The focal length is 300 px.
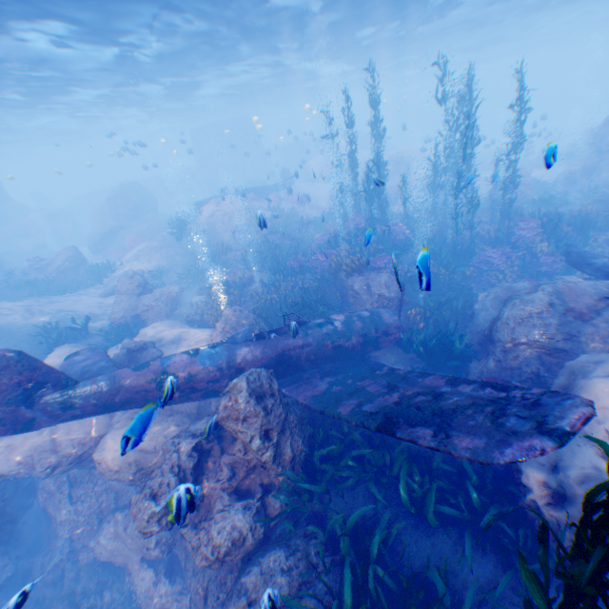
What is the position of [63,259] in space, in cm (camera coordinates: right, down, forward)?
(-1598, -299, 2017)

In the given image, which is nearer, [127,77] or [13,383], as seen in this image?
[13,383]

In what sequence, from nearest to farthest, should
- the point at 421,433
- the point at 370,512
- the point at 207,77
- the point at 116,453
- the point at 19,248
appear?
the point at 421,433 < the point at 370,512 < the point at 116,453 < the point at 207,77 < the point at 19,248

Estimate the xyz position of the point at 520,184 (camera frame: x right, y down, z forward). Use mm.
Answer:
(14776, -8252, 20875)

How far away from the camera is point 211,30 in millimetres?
17500

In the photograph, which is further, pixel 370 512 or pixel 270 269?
pixel 270 269

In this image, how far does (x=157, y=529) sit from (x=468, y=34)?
43.7 meters

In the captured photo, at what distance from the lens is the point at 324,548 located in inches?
206

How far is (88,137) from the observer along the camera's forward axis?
152 ft

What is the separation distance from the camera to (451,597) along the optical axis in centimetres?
432

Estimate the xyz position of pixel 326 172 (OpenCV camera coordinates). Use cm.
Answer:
(274, -1615, 3731)

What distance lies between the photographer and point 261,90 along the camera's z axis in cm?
3728

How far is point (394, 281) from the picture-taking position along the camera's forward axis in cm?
1187

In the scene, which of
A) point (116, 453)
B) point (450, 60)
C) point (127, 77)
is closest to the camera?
point (116, 453)

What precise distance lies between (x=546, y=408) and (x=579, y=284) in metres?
5.57

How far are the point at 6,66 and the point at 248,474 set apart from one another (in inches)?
978

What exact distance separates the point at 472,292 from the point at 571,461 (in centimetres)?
849

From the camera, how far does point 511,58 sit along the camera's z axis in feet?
171

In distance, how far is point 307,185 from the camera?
35.0 m

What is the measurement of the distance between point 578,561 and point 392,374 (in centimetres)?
529

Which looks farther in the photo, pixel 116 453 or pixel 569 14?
pixel 569 14

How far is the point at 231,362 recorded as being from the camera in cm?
793

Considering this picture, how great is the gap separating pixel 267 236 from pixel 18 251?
2593cm
